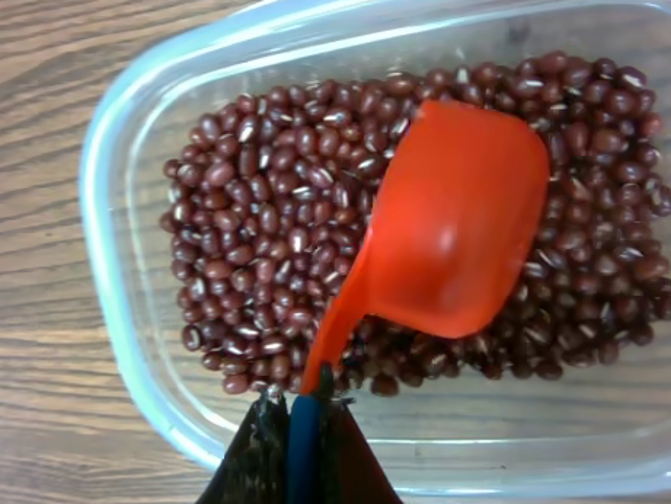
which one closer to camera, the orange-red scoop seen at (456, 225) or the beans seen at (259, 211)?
the orange-red scoop
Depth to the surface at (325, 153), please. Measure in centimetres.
14.8 cm
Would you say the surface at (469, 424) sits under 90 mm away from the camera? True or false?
false
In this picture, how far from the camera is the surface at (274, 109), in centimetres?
15.3 cm
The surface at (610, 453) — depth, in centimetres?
18.0 cm
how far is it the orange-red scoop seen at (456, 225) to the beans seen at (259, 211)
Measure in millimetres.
67 mm
